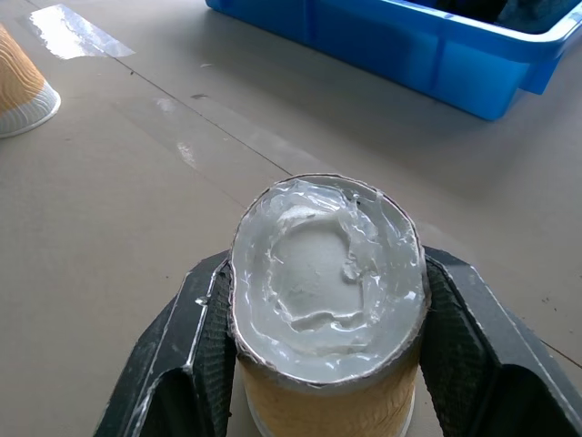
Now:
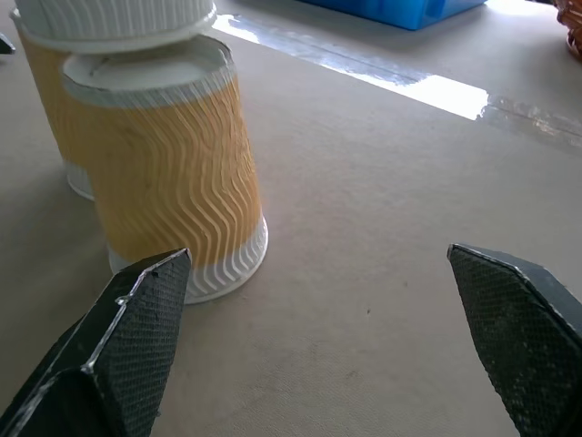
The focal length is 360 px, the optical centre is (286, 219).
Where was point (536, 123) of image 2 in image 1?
out of view
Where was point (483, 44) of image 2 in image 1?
out of view
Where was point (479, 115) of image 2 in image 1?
out of view
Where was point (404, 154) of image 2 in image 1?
out of view
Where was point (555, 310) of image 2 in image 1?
on the gripper
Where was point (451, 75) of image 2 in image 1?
out of view
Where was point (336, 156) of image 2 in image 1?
out of view
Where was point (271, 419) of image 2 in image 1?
out of view
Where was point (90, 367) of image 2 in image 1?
on the gripper
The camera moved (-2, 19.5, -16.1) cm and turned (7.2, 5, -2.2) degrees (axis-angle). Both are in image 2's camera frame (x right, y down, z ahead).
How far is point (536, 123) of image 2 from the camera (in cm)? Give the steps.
In image 1: out of view, so can't triangulate
Estimated depth ~ 26.6 cm
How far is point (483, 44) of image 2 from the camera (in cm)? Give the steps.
In image 1: out of view, so can't triangulate
Estimated depth ~ 39.5 cm
